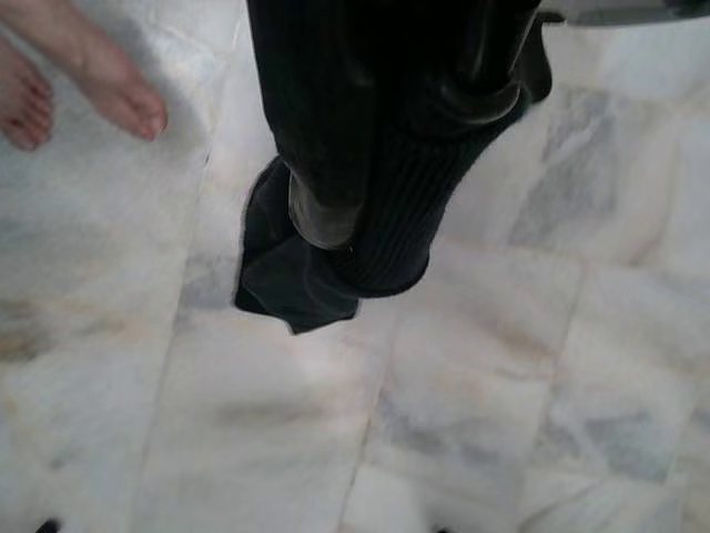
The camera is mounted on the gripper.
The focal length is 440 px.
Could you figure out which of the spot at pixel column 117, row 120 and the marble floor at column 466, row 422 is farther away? The marble floor at column 466, row 422.
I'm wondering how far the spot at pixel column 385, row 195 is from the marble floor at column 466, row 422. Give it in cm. Approximately 69.5cm.
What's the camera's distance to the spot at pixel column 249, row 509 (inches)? Approximately 26.7in.
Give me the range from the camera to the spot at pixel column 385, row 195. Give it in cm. Approximately 6.7cm.
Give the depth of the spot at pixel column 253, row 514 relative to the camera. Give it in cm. Approximately 68.1cm.
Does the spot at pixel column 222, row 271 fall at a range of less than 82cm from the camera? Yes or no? Yes.
